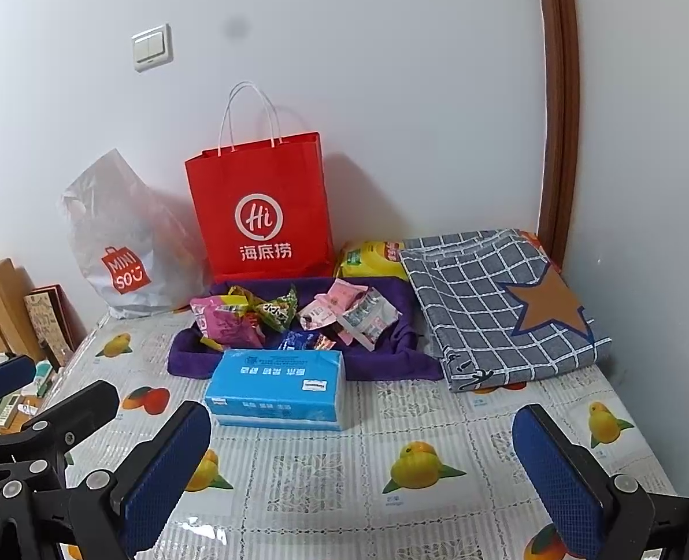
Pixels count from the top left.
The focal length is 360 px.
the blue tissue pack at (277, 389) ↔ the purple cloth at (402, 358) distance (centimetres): 16.0
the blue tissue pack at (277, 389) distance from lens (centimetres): 37.3
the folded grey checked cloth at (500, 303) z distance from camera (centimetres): 53.3
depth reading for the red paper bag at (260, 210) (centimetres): 57.9
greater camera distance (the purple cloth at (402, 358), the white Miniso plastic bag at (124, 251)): white Miniso plastic bag
